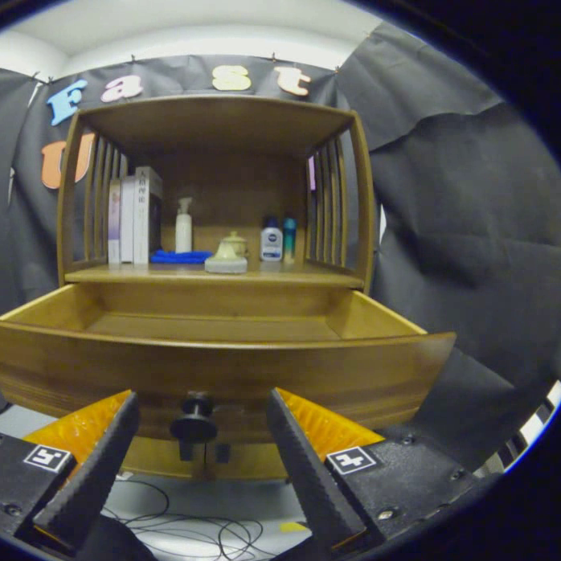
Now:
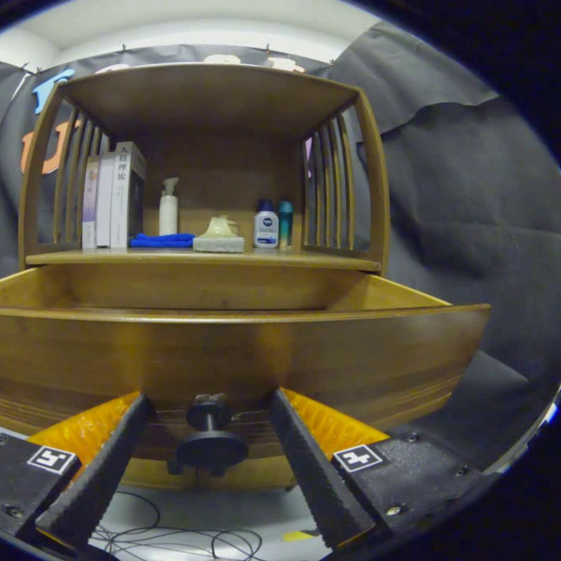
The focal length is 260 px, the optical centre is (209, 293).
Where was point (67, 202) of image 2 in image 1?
[94, 222]
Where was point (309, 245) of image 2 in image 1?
[310, 259]
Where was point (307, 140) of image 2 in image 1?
[309, 158]
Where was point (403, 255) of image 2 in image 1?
[404, 263]
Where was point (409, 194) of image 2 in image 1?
[409, 207]
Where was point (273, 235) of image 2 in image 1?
[278, 249]
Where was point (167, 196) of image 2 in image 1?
[182, 215]
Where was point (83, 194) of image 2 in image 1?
[107, 214]
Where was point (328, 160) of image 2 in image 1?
[326, 180]
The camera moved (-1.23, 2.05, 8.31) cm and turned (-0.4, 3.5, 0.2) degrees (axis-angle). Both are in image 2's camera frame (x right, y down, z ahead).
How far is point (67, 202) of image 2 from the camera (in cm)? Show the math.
Same point in image 1: (94, 222)
Lens distortion: too large to triangulate
Depth ≈ 43.0 cm
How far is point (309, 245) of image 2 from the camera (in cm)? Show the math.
Same point in image 1: (310, 259)
Lens distortion: too large to triangulate
Depth ≈ 60.8 cm
